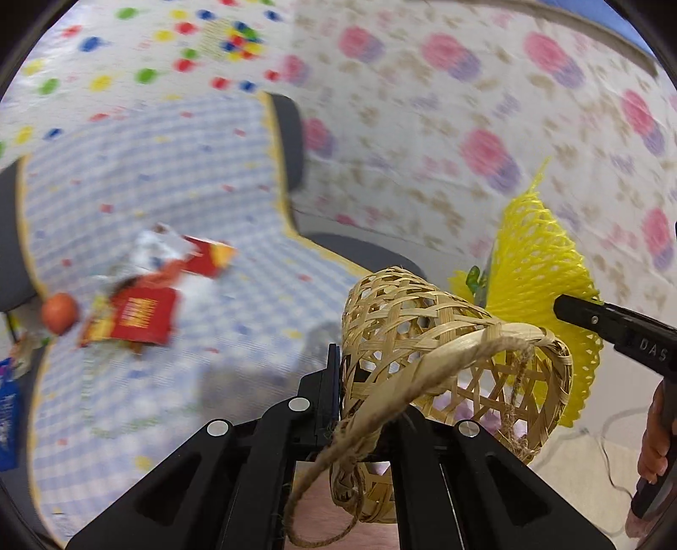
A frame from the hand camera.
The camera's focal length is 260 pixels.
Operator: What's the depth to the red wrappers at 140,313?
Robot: 9.5 inches or so.
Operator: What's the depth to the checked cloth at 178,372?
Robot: 8.5 inches or so.
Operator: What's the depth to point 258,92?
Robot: 18.0 inches or so.
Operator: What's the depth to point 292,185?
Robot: 22.0 inches or so.
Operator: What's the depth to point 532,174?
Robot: 16.4 inches or so.
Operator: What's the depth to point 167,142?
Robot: 13.9 inches or so.
